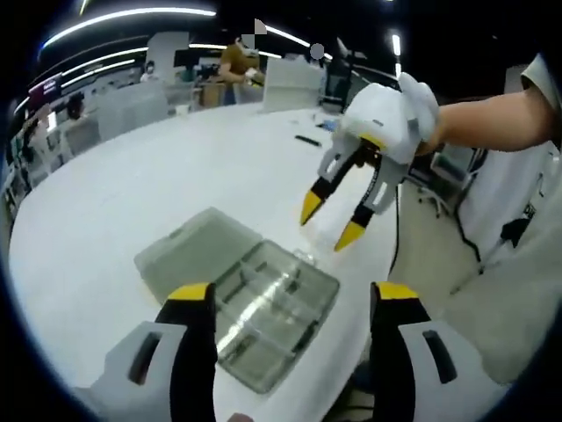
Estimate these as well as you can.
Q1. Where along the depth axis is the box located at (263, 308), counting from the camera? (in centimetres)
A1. Depth: 21.4 cm.

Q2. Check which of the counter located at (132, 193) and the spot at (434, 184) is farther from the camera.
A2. Farther: the spot at (434, 184)

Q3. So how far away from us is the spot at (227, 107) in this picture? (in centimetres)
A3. Roughly 110.1 cm from the viewpoint.

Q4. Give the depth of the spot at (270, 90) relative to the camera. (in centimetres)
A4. Its depth is about 99.0 cm.

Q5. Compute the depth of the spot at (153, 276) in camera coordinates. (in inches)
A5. Roughly 7.5 in from the viewpoint.

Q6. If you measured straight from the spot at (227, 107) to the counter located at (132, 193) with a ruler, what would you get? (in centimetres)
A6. Straight line: 100.1 cm.

